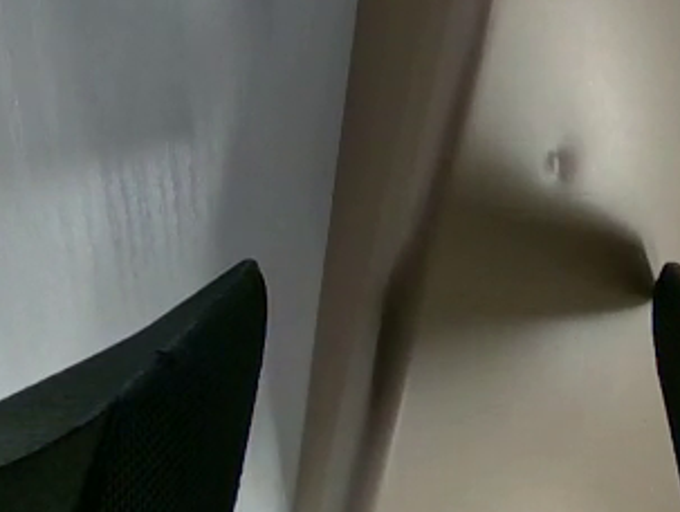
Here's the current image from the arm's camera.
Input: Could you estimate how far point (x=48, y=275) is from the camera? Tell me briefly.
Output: About 0.182 metres.
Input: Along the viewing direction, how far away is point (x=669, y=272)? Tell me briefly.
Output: It's about 0.139 metres away.
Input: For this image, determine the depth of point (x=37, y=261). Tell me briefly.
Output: Approximately 0.180 metres.
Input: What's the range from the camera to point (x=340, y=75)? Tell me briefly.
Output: Around 0.182 metres.
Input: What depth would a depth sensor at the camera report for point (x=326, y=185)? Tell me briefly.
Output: I'd say 0.193 metres.
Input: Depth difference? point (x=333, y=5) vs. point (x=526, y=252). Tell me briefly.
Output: Point (x=333, y=5) sits 0.040 metres further back.
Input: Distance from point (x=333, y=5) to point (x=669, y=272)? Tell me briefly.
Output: Close to 0.084 metres.
